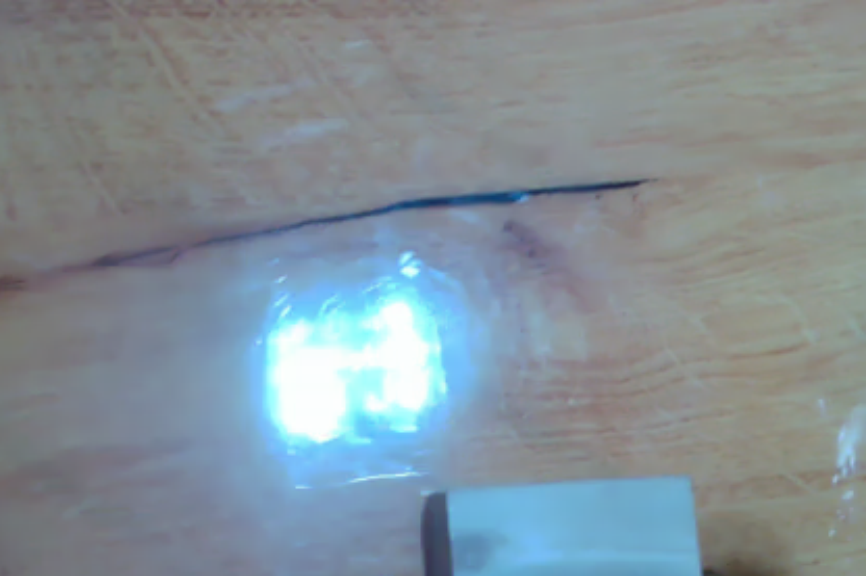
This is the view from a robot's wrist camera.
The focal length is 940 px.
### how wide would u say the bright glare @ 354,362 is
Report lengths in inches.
1.8 inches.

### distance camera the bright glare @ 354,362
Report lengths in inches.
9.6 inches.

